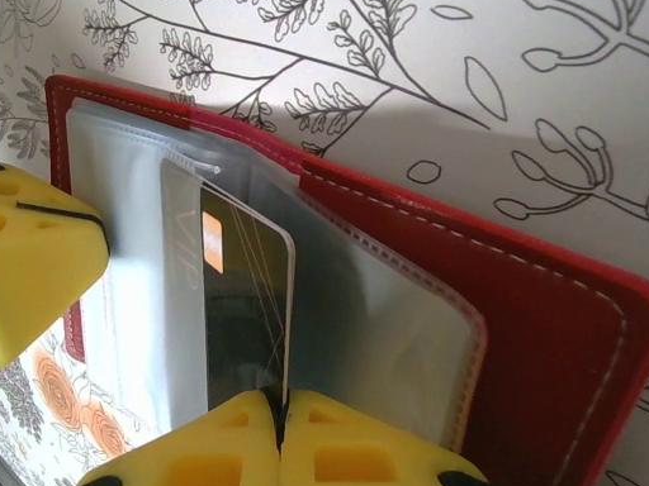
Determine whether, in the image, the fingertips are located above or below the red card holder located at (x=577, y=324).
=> below
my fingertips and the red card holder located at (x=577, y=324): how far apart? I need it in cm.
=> 5.3
